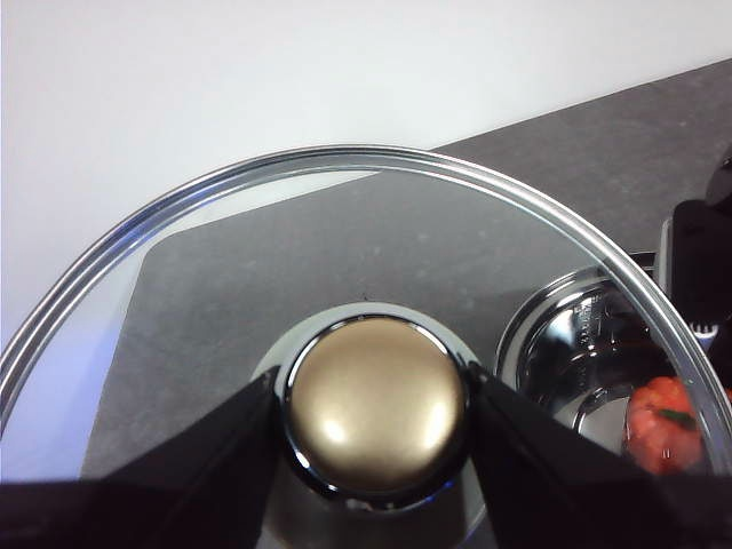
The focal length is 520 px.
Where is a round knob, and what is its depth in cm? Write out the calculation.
Location: (378, 399)
Edges: (377, 317), (377, 493)
Size in the image = 493 - 317 = 176 px
True size: about 3.5 cm
Depth = focal length * true size / size in the image = 520 * 3.5 / 176 = 10.3 cm
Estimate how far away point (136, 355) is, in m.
0.69
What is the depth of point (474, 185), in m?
0.16
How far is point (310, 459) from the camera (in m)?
0.10
